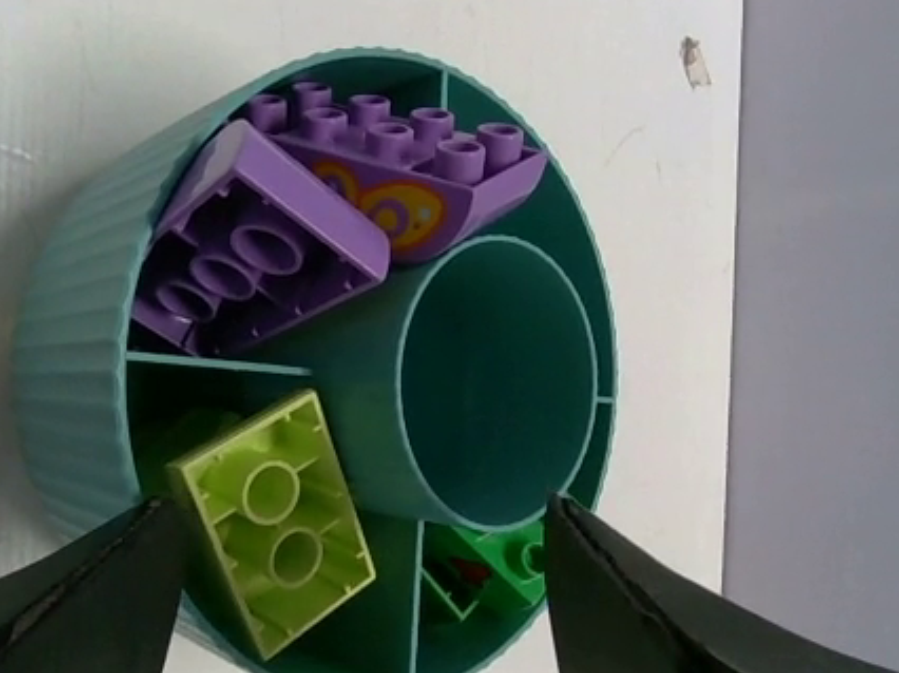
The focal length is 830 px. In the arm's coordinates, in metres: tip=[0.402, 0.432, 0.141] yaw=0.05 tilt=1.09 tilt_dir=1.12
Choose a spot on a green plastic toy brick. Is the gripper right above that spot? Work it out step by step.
Green plastic toy brick: pixel (266, 494)
Going straight down, the gripper lands at: (283, 505)
Gap right in the picture ≈ -0.002 m
Gap up in the picture ≈ 0.002 m
Picture right, in the arm's axes = (cos(yaw), sin(yaw)) = (cos(0.05), sin(0.05)) = (0.999, 0.050)
Picture up, in the arm's axes = (-sin(yaw), cos(yaw)) = (-0.050, 0.999)
Move = gap right × picture right + gap up × picture up = -0.002 × (0.999, 0.050) + 0.002 × (-0.050, 0.999) = (-0.002, 0.002) m
Target = tip + move = (0.402, 0.432) + (-0.002, 0.002) = (0.400, 0.434) m
Distance to move = √((-0.002)² + 0.002²) = 0.003 m
Lined up (within 0.02 m)? 0.003 < 0.02, so yes
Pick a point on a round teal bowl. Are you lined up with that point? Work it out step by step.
Round teal bowl: pixel (85, 385)
Going straight down, the gripper lands at: (283, 505)
Gap right in the picture ≈ -0.034 m
Gap up in the picture ≈ 0.024 m
Picture right, in the arm's axes = (cos(yaw), sin(yaw)) = (cos(0.05), sin(0.05)) = (0.999, 0.050)
Picture up, in the arm's axes = (-sin(yaw), cos(yaw)) = (-0.050, 0.999)
Move = gap right × picture right + gap up × picture up = -0.034 × (0.999, 0.050) + 0.024 × (-0.050, 0.999) = (-0.035, 0.022) m
Target = tip + move = (0.402, 0.432) + (-0.035, 0.022) = (0.367, 0.454) m
Distance to move = √((-0.035)² + 0.022²) = 0.041 m
Lined up (within 0.02 m)? 0.041 ≥ 0.02, so no
